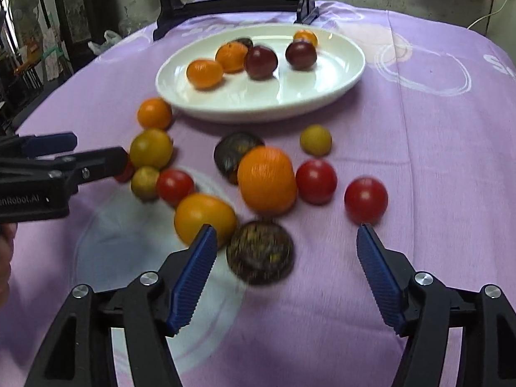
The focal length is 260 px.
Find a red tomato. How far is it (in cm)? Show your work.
Pixel: (315, 176)
Opposite edges: (316, 159), (316, 204)
Size in the image = 204 − 159 = 45 px
Real size ≈ 3.2 cm
Distance = focal length × real size ÷ size in the image = 260 × 3.2 ÷ 45 = 18.5 cm
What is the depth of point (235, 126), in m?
0.246
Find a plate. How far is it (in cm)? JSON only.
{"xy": [299, 101], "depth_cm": 20.6}
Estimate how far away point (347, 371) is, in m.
0.103
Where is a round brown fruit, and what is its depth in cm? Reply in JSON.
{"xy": [301, 52], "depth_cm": 28.6}
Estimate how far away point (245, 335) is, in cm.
12.2
